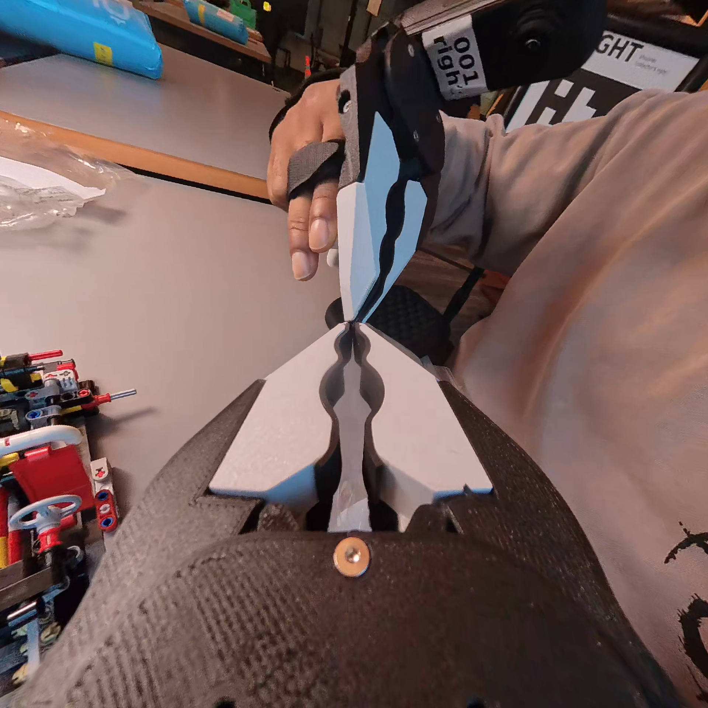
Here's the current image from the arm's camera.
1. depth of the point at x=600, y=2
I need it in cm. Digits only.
12.3
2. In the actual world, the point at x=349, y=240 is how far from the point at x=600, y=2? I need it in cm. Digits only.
14.0
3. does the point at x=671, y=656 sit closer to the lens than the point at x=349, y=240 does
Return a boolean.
False
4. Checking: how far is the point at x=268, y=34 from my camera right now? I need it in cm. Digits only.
412.1
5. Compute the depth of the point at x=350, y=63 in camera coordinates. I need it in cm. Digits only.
384.9
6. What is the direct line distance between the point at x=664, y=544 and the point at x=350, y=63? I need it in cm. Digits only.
533.6
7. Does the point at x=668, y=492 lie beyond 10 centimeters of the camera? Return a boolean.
True
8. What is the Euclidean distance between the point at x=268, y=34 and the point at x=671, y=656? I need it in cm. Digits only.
623.2
